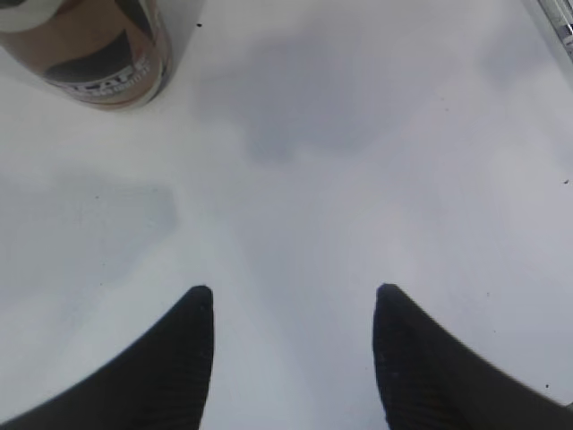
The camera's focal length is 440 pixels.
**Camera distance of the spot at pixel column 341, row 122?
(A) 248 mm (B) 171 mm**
(A)

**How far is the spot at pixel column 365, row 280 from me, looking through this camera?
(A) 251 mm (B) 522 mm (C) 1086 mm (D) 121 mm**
(A)

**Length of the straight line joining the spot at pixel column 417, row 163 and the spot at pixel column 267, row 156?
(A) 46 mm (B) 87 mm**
(B)

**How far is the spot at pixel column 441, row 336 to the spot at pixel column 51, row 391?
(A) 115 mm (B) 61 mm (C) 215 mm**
(C)

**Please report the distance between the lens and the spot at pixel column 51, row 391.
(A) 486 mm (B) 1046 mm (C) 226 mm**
(C)

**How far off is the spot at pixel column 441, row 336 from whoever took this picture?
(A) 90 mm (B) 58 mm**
(A)

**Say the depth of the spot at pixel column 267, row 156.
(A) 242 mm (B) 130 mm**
(A)

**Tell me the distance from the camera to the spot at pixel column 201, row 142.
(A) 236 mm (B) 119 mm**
(A)

